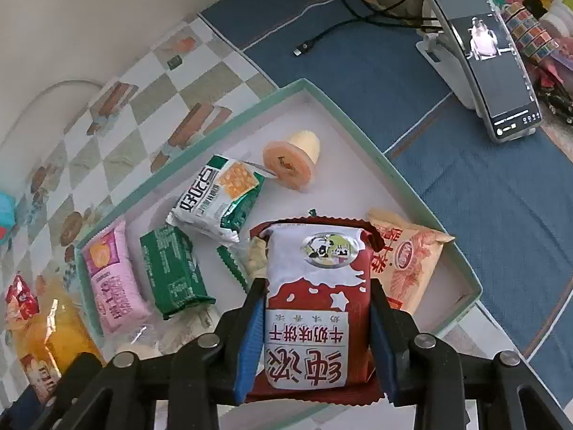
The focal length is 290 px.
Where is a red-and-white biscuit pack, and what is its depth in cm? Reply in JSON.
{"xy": [315, 302], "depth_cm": 9.7}
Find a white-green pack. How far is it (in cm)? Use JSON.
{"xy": [218, 197], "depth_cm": 21.2}
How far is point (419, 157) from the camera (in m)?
0.237
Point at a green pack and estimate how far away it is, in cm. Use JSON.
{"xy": [173, 269], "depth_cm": 20.3}
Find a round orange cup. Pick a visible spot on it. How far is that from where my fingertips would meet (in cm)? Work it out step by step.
Where the fingertips would meet: at (315, 289), depth ≈ 12.9 cm
Round orange cup: at (291, 164), depth ≈ 21.6 cm
Ahead = object depth - fingertip depth = 21.6 - 12.9 = 8.7 cm
Right of the fingertips ≈ -1.7 cm
Down from the fingertips ≈ -7.0 cm
Total distance = √(ahead² + right² + down²) = √(8.7² + (-1.7)² + (-7.0)²) = 11.3 cm
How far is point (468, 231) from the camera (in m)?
0.210
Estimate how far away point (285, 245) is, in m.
0.106
